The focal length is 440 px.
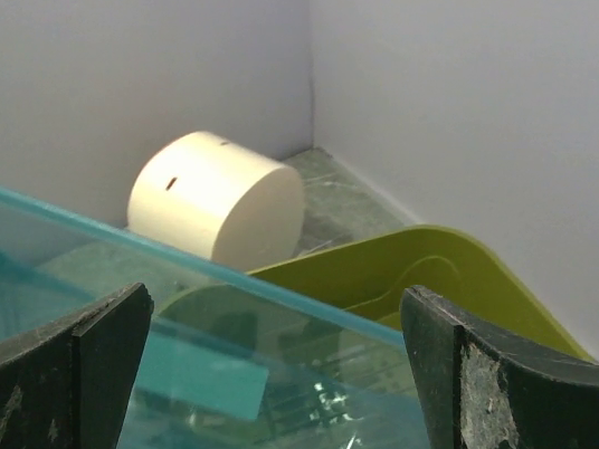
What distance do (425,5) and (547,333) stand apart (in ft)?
1.618

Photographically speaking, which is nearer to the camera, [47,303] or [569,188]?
[47,303]

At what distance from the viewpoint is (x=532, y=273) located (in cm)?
69.7

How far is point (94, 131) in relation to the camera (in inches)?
30.79

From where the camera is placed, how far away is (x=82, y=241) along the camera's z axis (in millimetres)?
189

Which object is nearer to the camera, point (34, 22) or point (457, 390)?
point (457, 390)

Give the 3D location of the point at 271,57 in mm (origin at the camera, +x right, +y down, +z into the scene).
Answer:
(-58, -340, 903)

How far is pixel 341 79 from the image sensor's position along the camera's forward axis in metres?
0.904

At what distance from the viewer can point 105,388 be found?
0.107 m

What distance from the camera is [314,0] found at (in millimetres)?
869

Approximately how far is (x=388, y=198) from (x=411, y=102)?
0.738 feet

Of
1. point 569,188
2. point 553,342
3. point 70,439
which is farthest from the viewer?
point 569,188

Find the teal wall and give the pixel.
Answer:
(260, 385)

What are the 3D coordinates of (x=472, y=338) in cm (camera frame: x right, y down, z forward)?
(3.8, 2.5, 9.6)

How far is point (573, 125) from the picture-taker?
0.543 m

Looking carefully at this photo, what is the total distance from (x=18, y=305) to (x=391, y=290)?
1.371ft

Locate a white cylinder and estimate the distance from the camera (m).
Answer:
(217,201), 0.580 m

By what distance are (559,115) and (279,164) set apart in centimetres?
36.7

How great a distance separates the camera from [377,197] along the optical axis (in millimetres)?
942
